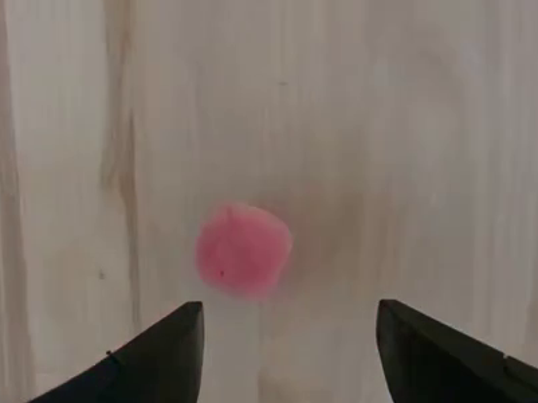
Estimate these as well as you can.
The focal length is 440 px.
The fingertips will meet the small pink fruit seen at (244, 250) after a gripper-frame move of 1.2 cm to the left, 0.3 cm up and 3.9 cm forward.
